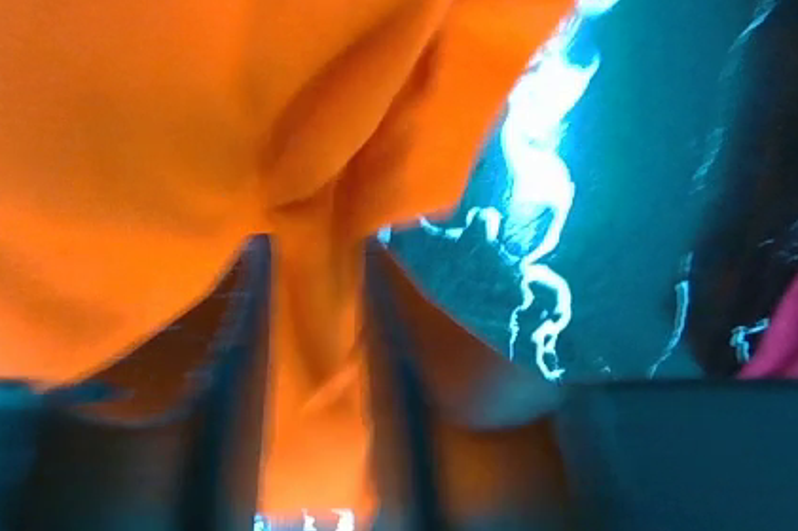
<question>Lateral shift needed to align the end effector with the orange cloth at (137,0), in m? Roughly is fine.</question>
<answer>0.04 m to the left.</answer>
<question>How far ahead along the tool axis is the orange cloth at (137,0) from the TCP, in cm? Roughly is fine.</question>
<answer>~5 cm.</answer>
